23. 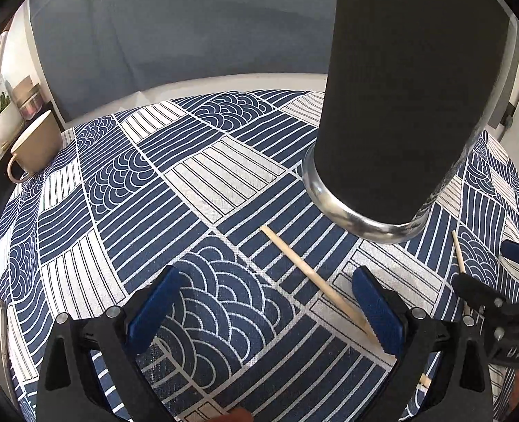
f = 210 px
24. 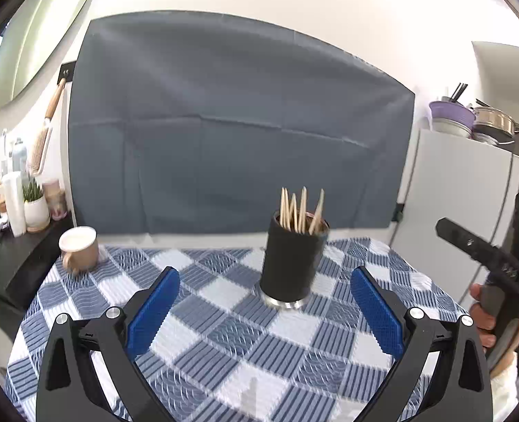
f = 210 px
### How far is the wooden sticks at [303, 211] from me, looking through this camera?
The distance from the camera to the wooden sticks at [303, 211] is 40.2 centimetres.

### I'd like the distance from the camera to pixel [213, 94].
The z-distance from the camera to pixel [213, 94] is 44.0 centimetres.

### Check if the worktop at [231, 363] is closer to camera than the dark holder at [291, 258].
yes

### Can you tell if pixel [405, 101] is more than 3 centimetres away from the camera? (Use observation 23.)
yes

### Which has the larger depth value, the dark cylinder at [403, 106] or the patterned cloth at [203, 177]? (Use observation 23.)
Comparing the patterned cloth at [203, 177] and the dark cylinder at [403, 106], the more distant object is the patterned cloth.

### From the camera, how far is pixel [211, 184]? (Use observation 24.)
Seen from the camera, pixel [211, 184] lies at a depth of 52.7 centimetres.

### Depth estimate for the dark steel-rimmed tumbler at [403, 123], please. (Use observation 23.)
The range from the camera to the dark steel-rimmed tumbler at [403, 123] is 7.2 centimetres.

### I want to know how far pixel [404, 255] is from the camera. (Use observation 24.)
Pixel [404, 255] is at a depth of 79.5 centimetres.

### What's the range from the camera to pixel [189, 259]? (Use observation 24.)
From where the picture was taken, pixel [189, 259] is about 46.8 centimetres away.

